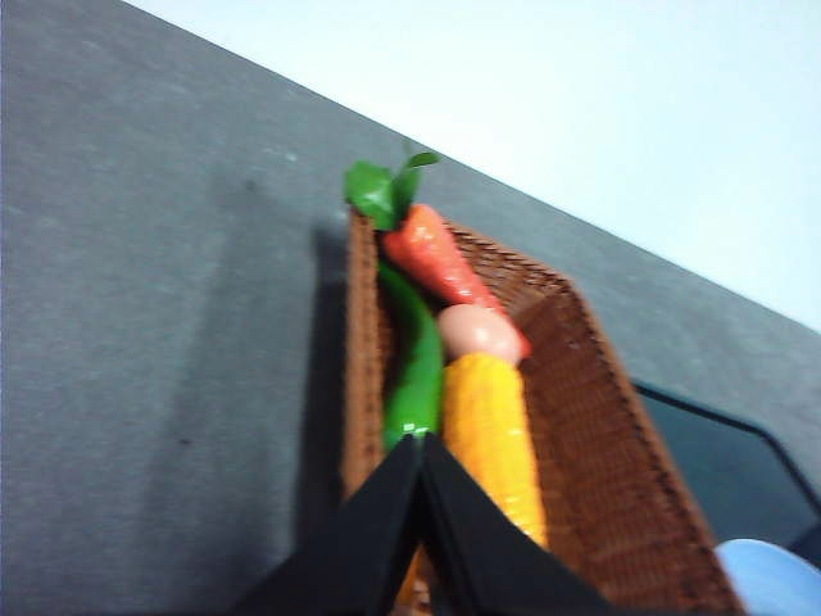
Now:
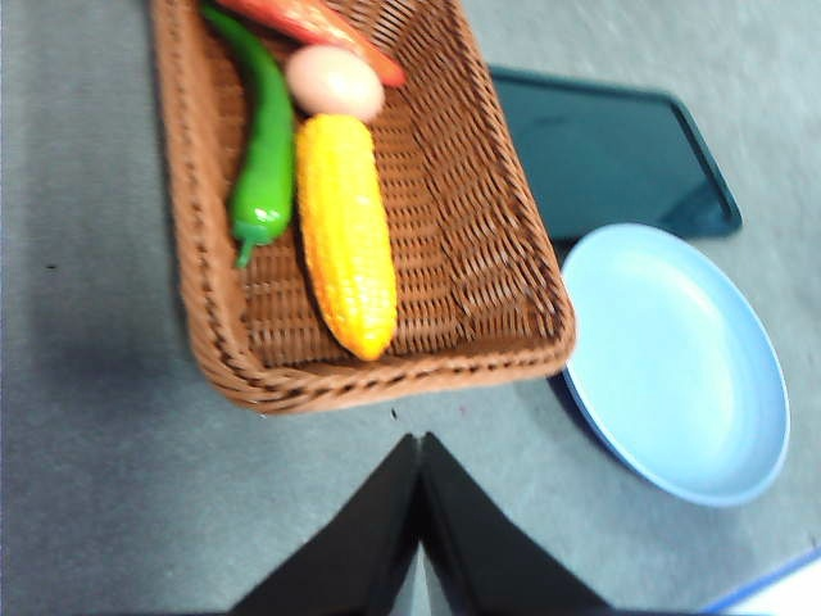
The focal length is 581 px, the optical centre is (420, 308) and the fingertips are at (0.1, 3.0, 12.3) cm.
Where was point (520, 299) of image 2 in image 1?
[678, 591]
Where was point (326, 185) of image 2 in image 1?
[479, 412]
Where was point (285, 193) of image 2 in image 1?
[432, 416]
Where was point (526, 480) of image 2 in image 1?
out of view
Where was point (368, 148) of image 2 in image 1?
[518, 386]
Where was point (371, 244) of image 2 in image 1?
[524, 476]
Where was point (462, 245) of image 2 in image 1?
[596, 519]
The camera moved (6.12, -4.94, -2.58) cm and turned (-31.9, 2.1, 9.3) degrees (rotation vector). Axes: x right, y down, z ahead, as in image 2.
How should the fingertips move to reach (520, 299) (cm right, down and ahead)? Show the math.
Same point in image 1: (678, 591)
Lens distortion: small
Without the rotation = (678, 591) rotated by (31.9, -2.1, -9.3) degrees = (646, 209)
Shift in x = 646 - 520 = 126 px
Pixels from centre = 646 - 420 = 226 px
Depth = (focal length · move right - pixels from centre · move ahead) / shift = (581 · 6.12 - 226 · (-2.58)) / 126 = (3555.72 - (-583.08)) / 126 = 4138.8 / 126 = 32.8 cm
Right of the camera = (x - centre x) · depth / focal length = (520 - 420) · 32.8 / 581 = 5.6 cm
Down from the camera = (y - centre y) · depth / focal length = (299 - 308) · 32.8 / 581 = -0.5 cm
Offset = (right, down, depth) - fingertips = (5.6, -0.5, 32.8) - (0.1, 3.0, 12.3) = (5.5, -3.5, 20.5) cm
If I closed now, would that point be between the fingertips? no
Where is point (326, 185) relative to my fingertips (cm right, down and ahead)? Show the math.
Same point in image 1: (479, 412)
Lens distortion: small
Without the rotation = (479, 412) rotated by (31.9, -2.1, -9.3) degrees = (449, 68)
Shift in x = 449 - 326 = 123 px
Pixels from centre = 449 - 420 = 29 px
Depth = (focal length · move right - pixels from centre · move ahead) / shift = (581 · 6.12 - 29 · (-2.58)) / 123 = (3555.72 - (-74.82)) / 123 = 3630.54 / 123 = 29.5 cm
Right of the camera = (x - centre x) · depth / focal length = (326 - 420) · 29.5 / 581 = -4.8 cm
Down from the camera = (y - centre y) · depth / focal length = (185 - 308) · 29.5 / 581 = -6.2 cm
Offset = (right, down, depth) - fingertips = (-4.8, -6.2, 29.5) - (0.1, 3.0, 12.3) = (-4.9, -9.2, 17.2) cm
If I closed now, would that point be between the fingertips? no
